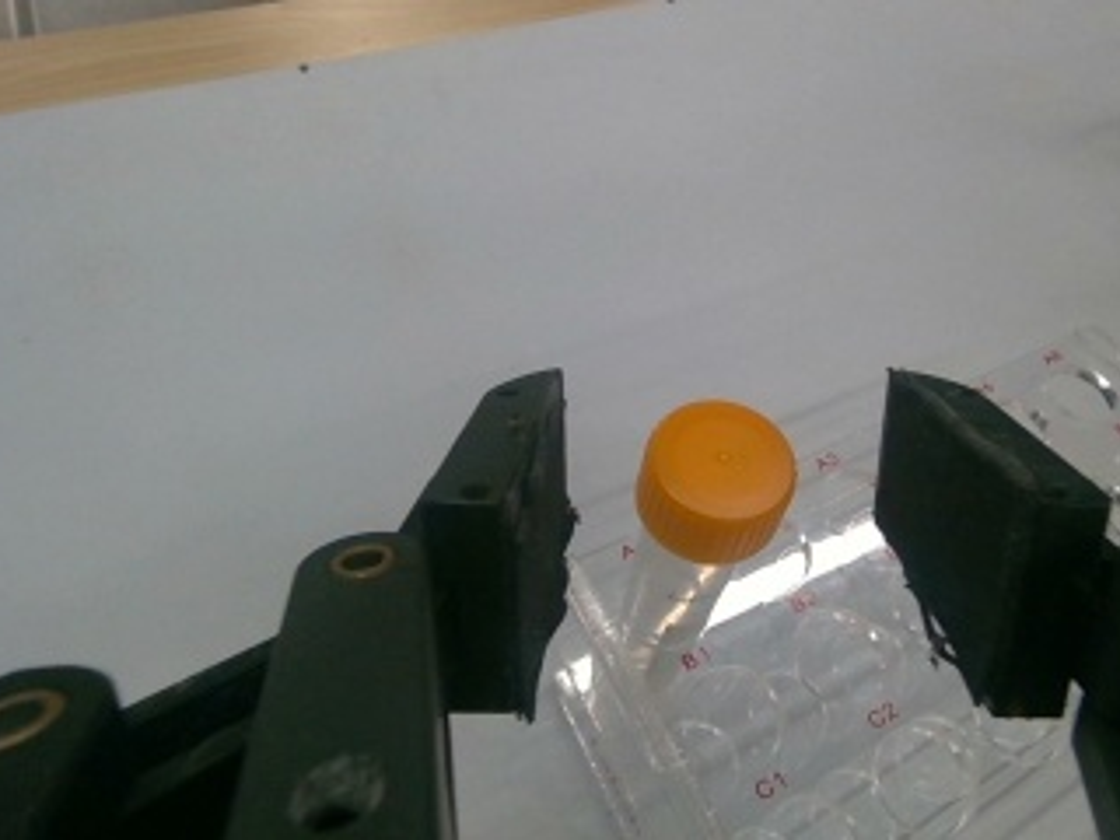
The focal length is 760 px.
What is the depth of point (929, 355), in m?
0.287
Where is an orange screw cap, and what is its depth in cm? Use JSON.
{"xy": [715, 481], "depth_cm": 10.1}
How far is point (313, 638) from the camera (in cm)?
6.2
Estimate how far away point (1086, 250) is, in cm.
33.4
